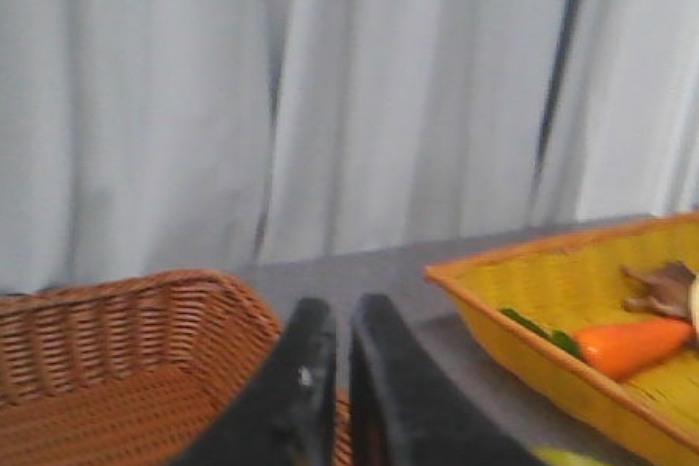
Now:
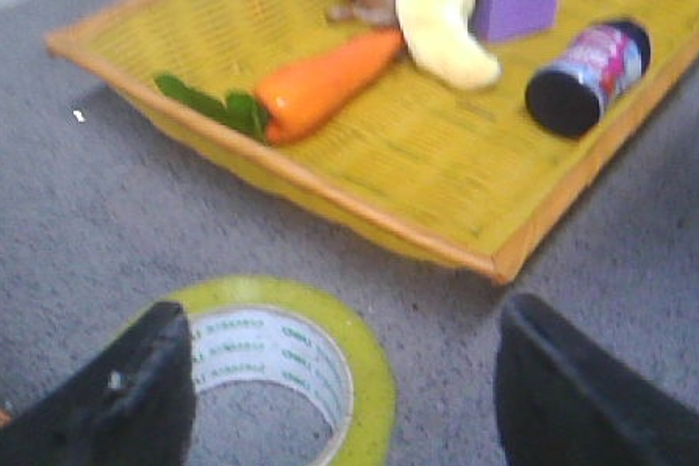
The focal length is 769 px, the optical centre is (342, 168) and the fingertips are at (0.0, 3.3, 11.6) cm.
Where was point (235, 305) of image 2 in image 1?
out of view
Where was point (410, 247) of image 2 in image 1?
out of view
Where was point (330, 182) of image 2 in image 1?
[644, 401]
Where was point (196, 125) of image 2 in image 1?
[536, 342]
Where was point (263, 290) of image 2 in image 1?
[589, 465]
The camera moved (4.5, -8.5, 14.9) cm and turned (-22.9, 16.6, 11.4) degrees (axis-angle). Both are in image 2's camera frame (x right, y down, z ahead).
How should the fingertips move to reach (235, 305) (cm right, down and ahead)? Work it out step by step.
Match in image 1: out of view, so can't triangulate
Depth ≈ 31.1 cm
Right of the camera = (x − centre x) × depth / focal length = (235 − 342) × 31.1 / 769 = -4.3 cm
Down from the camera = (y − centre y) × depth / focal length = (305 − 168) × 31.1 / 769 = 5.5 cm
From the fingertips = (right, down, depth) − fingertips = (-4.3, 5.5, 31.1) − (0.0, 3.3, 11.6) = (-4.3, 2.2, 19.5) cm
Between the fingers? no
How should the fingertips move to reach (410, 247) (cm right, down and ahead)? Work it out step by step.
Match in image 1: out of view, so can't triangulate
Depth ≈ 34.2 cm
Right of the camera = (x − centre x) × depth / focal length = (410 − 342) × 34.2 / 769 = 3.0 cm
Down from the camera = (y − centre y) × depth / focal length = (247 − 168) × 34.2 / 769 = 3.5 cm
From the fingertips = (right, down, depth) − fingertips = (3.0, 3.5, 34.2) − (0.0, 3.3, 11.6) = (3.0, 0.2, 22.6) cm
Between the fingers? no
